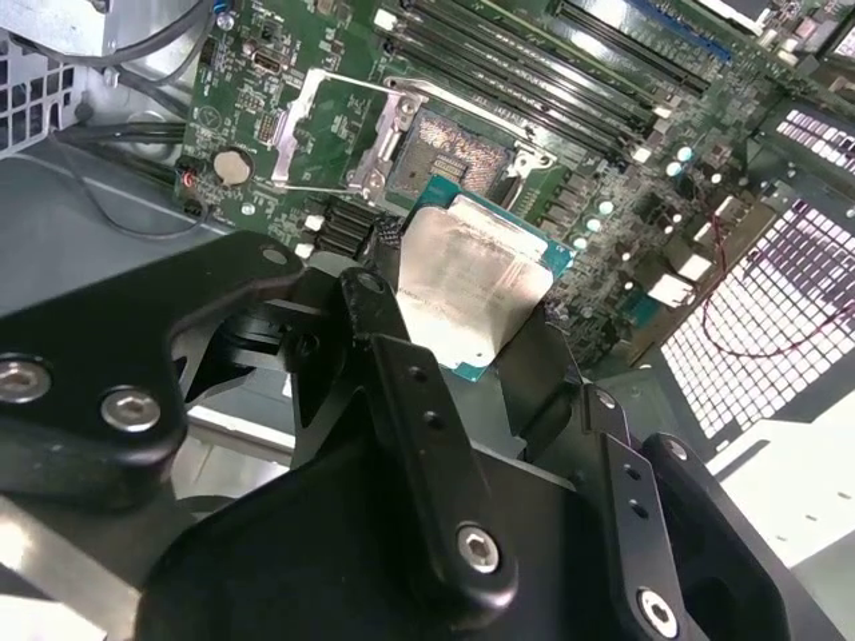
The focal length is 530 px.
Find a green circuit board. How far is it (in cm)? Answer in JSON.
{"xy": [595, 87], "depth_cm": 27.3}
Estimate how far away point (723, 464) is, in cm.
24.7
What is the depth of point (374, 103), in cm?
28.4
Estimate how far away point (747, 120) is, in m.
0.28
